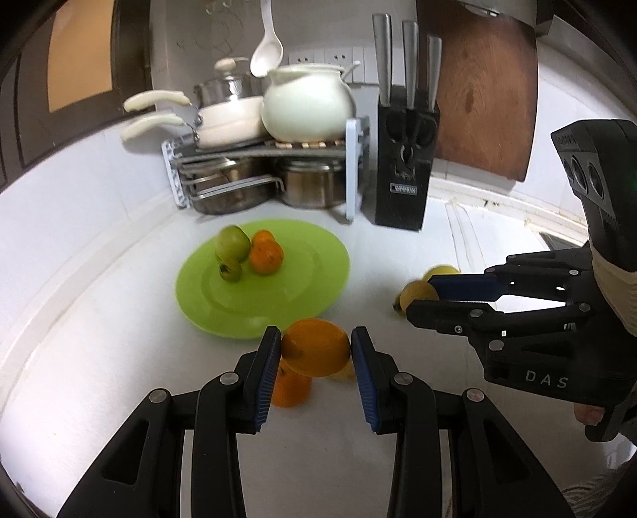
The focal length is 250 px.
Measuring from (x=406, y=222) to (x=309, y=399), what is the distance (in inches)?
12.15

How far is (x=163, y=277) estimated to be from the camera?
0.320 m

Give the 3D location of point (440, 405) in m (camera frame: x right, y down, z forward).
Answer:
(0.042, 0.045, 0.066)

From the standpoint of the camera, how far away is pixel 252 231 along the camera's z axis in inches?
14.63

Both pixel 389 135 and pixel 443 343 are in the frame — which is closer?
pixel 443 343

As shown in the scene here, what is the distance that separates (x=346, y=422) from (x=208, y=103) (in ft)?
1.738

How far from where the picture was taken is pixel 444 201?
18.92 inches

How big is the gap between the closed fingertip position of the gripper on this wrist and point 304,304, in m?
0.125

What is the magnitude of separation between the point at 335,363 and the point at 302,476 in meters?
0.110

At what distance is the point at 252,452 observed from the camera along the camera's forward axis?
0.148m

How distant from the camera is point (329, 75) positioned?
0.276 metres

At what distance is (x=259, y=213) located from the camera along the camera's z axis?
0.460 metres

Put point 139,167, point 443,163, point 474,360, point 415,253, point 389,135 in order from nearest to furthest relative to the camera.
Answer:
1. point 474,360
2. point 389,135
3. point 415,253
4. point 139,167
5. point 443,163

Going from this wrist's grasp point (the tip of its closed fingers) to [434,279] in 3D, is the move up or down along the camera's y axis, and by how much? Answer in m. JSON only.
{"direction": "up", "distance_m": 0.028}

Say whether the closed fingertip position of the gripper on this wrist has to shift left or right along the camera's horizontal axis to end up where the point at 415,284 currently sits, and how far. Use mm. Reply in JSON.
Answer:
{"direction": "right", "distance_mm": 68}

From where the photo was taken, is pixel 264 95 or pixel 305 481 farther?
pixel 264 95

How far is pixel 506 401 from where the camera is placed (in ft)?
0.506

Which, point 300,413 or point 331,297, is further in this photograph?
point 331,297

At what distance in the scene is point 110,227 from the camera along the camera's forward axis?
13.88 inches

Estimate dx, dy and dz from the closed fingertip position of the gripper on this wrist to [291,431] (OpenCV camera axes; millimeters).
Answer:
(-19, 92, 33)

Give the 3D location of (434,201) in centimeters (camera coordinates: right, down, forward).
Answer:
(26.3, -15.2, 48.0)

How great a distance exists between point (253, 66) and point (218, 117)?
126 millimetres

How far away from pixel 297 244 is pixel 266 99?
0.237 m

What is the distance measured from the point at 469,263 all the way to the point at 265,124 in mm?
387

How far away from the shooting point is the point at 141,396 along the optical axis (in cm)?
17.5

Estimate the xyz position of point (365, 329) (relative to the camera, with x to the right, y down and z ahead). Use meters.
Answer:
(0.025, 0.029, 0.117)

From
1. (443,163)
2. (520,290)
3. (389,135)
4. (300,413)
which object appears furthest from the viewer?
(443,163)
